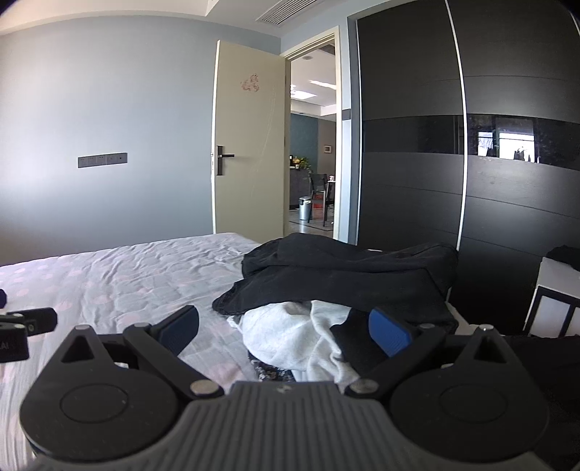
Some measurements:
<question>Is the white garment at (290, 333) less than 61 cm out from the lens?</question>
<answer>Yes</answer>
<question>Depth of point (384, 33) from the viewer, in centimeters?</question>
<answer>Around 144.4 cm</answer>
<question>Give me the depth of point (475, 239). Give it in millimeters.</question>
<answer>Around 1274 mm</answer>
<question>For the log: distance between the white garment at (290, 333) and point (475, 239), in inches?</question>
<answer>Around 54.6 in</answer>
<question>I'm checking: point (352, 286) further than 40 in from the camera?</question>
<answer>No</answer>
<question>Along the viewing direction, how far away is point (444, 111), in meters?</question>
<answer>Around 1.278 m</answer>
